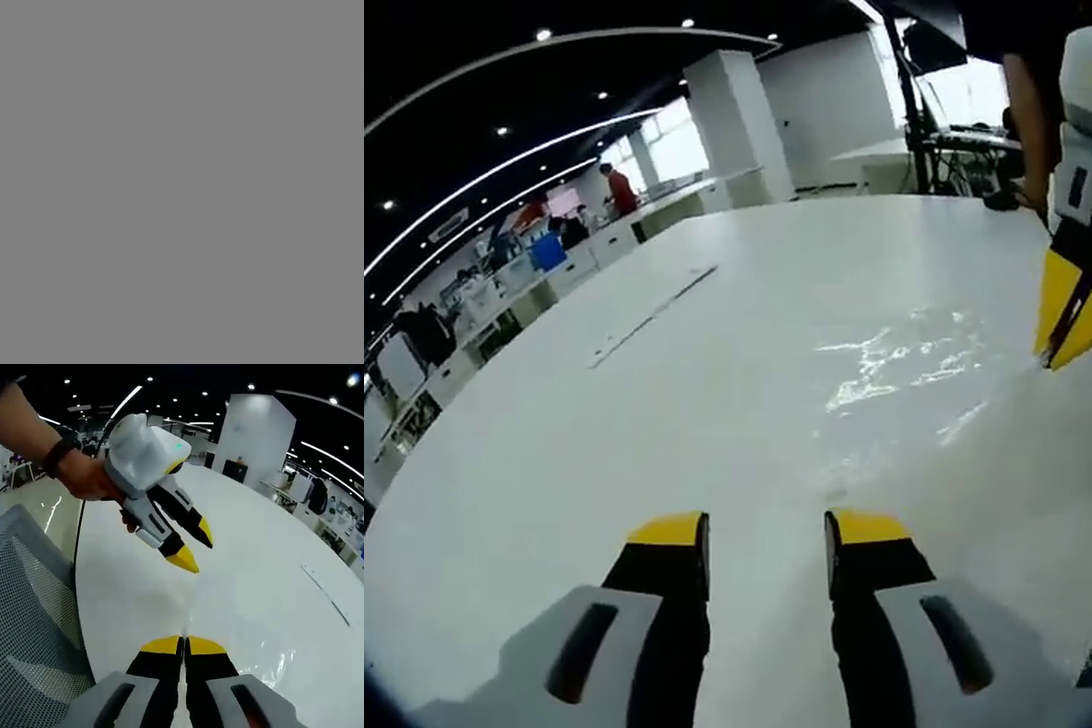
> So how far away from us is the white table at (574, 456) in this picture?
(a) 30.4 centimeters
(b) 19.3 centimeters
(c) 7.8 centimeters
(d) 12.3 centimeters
a
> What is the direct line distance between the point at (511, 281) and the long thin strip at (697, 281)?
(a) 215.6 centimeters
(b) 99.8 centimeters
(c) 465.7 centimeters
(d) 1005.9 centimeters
a
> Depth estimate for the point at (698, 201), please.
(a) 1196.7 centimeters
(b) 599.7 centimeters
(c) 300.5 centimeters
c
